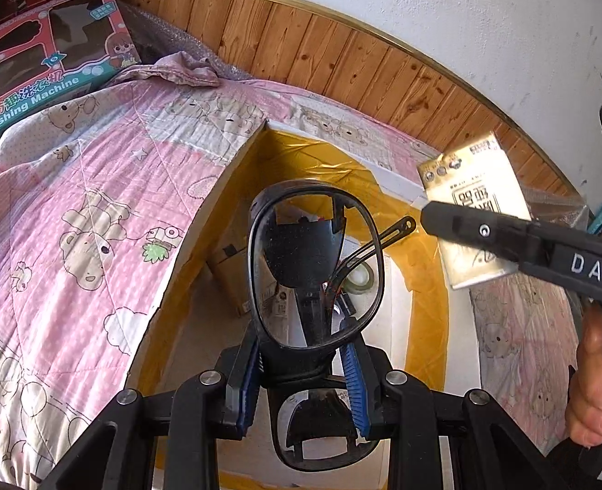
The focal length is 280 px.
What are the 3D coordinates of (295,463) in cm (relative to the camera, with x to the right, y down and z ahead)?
(-0.3, 10.0, 10.1)

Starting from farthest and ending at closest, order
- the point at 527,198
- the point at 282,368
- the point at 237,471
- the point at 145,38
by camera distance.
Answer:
the point at 527,198 > the point at 145,38 > the point at 237,471 > the point at 282,368

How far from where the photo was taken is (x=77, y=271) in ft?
0.713

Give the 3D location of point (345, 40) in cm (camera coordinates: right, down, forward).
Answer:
(9.8, -45.3, 49.9)

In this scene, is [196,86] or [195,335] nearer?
[195,335]

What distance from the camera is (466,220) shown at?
118 mm

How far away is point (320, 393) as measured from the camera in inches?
3.99

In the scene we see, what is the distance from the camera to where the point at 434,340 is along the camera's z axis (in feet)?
0.759

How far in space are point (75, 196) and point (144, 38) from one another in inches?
18.39

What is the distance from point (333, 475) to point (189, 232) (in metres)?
0.239

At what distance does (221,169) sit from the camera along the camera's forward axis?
1.234 feet

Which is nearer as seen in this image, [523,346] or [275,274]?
[275,274]

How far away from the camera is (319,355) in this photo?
9.8cm

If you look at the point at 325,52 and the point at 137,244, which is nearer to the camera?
the point at 137,244

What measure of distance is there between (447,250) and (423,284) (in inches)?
6.64

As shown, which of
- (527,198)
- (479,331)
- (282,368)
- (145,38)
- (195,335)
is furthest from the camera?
(527,198)

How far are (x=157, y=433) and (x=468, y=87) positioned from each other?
0.794m

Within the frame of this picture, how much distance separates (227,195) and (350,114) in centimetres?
49.6

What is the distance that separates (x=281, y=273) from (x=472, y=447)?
0.083 m

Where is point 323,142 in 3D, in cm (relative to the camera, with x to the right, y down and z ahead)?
(2.3, -10.4, 27.4)

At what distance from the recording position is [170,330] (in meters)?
0.189

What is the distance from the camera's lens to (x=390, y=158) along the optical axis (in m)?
0.575

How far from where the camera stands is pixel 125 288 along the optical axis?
0.233 metres
